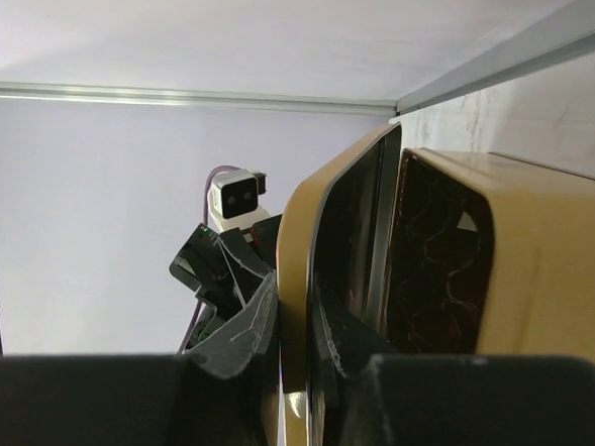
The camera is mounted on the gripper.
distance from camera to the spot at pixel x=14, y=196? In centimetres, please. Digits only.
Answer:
92
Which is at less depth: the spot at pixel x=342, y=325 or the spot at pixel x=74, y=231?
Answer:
spot at pixel x=342, y=325
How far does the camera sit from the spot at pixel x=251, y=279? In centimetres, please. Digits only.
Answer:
37
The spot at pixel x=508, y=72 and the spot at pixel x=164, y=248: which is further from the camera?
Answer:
spot at pixel x=164, y=248
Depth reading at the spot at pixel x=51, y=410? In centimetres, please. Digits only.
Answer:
3
